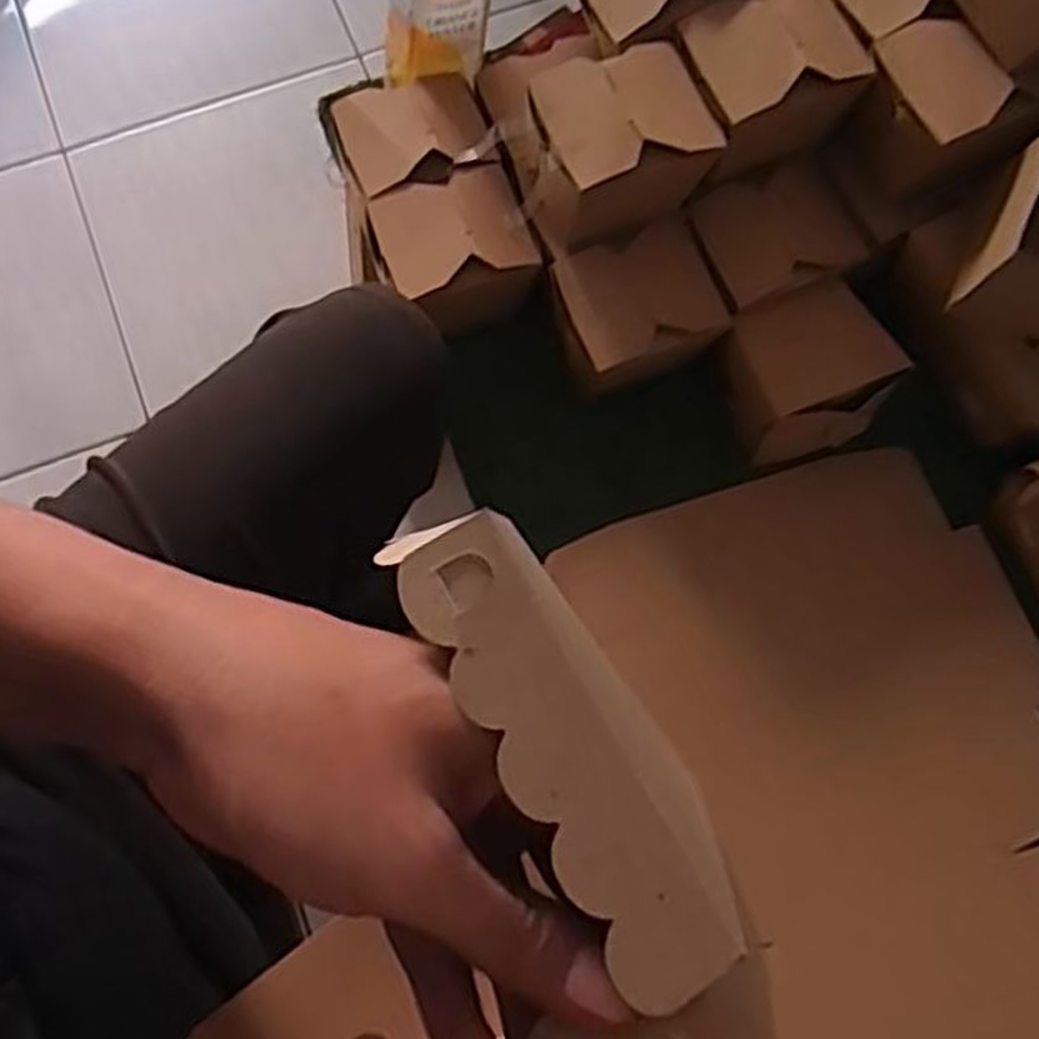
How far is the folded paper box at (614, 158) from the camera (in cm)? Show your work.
Opposite edges: (629, 48), (629, 229)
Physical span ≈ 11.3 cm
Apparent span = 229 − 48 = 181 px
Focal length ≈ 1010 px
Depth = focal length × physical span / apparent span = 1010 × 11.3 / 181 = 63.1 cm
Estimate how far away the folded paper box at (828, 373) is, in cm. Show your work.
Opposite edges: (737, 430), (909, 358)
Physical span ≈ 12.5 cm
Apparent span = √((909 − 737)² + (430 − 358)²) = 186 px
Depth = focal length × physical span / apparent span = 1010 × 12.5 / 186 = 67.9 cm
